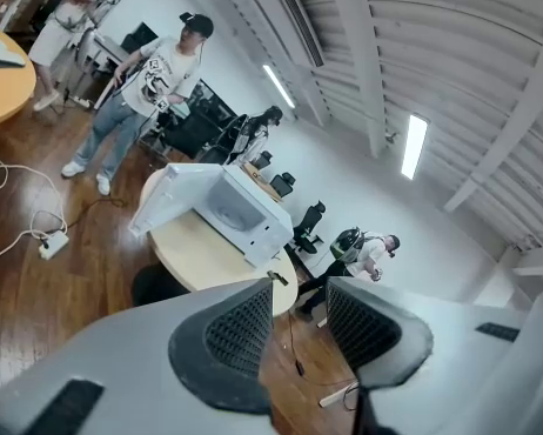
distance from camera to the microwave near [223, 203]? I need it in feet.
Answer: around 3.3 ft
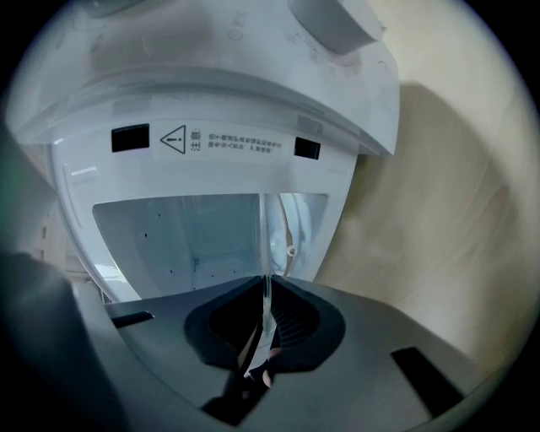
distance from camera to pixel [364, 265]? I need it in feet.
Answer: around 0.4 ft
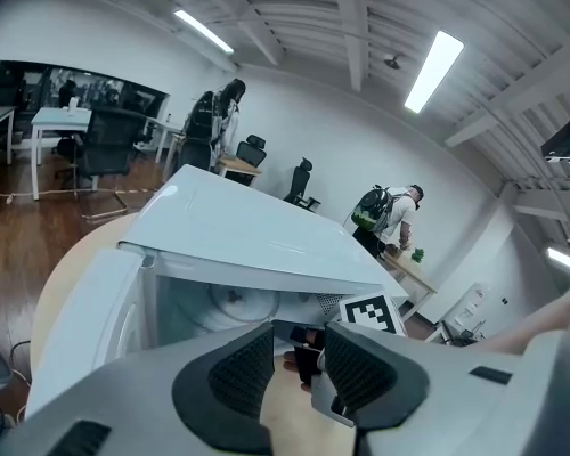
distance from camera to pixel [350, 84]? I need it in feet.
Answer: around 7.6 ft
